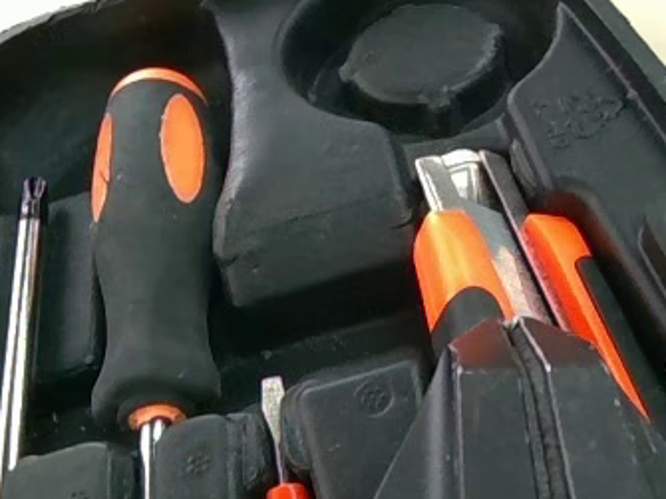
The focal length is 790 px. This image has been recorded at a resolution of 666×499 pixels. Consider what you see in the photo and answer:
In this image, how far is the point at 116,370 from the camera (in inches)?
5.12

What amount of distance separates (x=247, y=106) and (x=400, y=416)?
0.254ft

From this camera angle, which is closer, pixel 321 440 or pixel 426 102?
pixel 321 440

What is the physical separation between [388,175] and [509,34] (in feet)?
0.170

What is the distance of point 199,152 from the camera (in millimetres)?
164

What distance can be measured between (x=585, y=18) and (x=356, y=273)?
0.069m

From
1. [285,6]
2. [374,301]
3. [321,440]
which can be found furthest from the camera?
[285,6]

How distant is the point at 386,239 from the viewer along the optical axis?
0.454 feet

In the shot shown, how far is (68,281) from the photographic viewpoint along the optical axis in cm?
15.8

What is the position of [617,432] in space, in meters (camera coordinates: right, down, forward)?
(0.024, 0.016, 0.064)

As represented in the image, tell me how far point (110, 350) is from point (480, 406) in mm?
83

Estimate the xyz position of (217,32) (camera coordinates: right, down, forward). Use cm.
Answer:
(-2.6, -4.9, 18.8)

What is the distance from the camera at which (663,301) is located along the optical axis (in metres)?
0.113

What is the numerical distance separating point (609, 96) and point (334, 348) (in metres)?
0.069

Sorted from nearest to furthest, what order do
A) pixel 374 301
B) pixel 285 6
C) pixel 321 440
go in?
pixel 321 440 < pixel 374 301 < pixel 285 6

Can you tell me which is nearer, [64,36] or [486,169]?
[486,169]

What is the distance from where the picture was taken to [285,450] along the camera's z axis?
0.116m

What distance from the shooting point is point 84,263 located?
0.159m

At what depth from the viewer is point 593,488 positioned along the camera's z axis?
0.192ft

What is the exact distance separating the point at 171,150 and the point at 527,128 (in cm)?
6.9

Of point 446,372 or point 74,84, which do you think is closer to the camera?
point 446,372

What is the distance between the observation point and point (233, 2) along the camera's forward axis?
0.621 feet

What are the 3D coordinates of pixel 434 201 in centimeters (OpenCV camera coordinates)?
(1.8, -0.8, 14.0)
